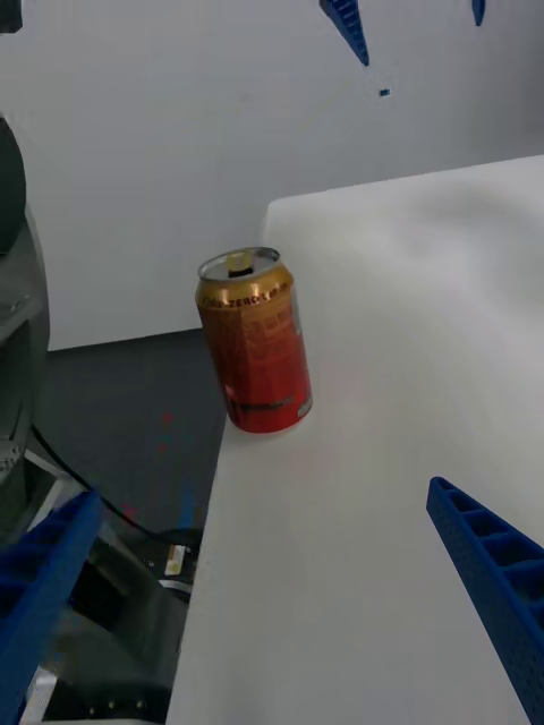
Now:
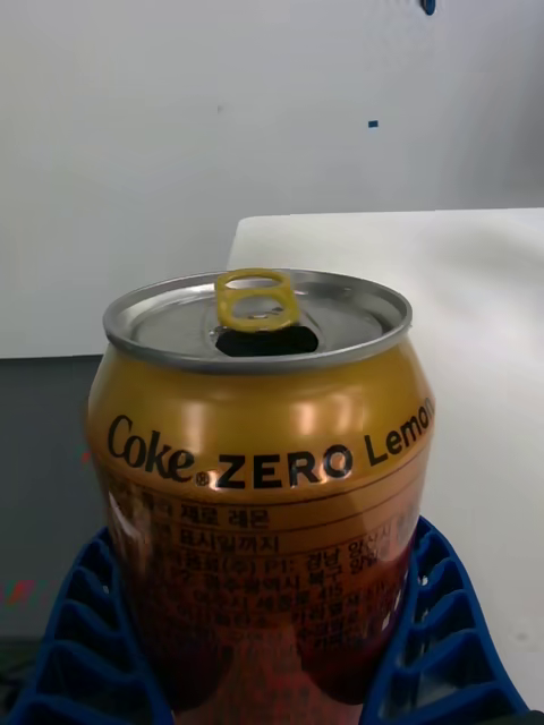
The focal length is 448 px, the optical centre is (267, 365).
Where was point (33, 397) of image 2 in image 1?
[108, 374]
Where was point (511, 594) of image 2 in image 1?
[407, 378]
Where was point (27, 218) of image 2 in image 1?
[87, 219]
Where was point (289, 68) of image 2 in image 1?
[298, 51]
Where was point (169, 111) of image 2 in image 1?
[196, 108]
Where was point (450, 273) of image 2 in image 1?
[426, 222]
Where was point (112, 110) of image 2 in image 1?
[148, 115]
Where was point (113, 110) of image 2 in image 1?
[149, 115]
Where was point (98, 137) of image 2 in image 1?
[138, 140]
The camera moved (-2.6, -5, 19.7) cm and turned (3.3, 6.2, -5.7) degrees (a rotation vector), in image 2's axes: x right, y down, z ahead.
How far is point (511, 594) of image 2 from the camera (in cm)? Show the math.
In image 1: (407, 378)
Lens distortion: small
Corrected for the turn = (407, 378) rotated by (-3.3, -6.2, 5.7) degrees = (353, 414)
Parallax in y = 414 - 594 = -180 px
Pixels from centre = 414 - 365 = 49 px
Depth = (focal length * move down - pixels from centre * move ahead) / parallax = (448 * (-5) - 49 * 19.7) / (-180) = (-2240 - 965.3) / (-180) = -3205.3 / (-180) = 17.8 cm
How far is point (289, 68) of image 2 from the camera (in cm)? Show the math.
In image 1: (298, 51)
Lens distortion: too large to triangulate
Depth by eye: about 134.5 cm
